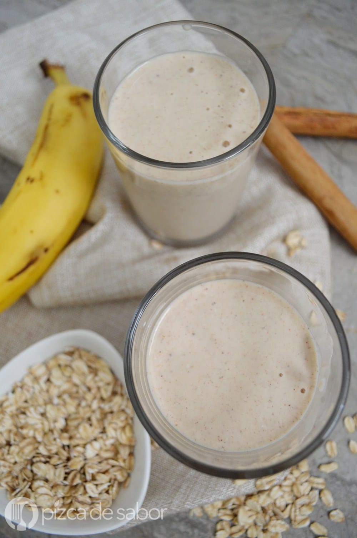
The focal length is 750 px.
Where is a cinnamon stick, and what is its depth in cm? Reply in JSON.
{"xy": [318, 121], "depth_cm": 39.6}
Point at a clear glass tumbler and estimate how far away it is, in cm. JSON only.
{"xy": [320, 334], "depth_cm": 30.0}
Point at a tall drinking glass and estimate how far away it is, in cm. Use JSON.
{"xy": [191, 182], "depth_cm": 31.5}
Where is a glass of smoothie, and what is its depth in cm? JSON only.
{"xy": [236, 365], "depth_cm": 30.0}
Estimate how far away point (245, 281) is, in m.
0.313
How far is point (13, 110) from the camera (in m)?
0.398
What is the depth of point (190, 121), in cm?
32.7
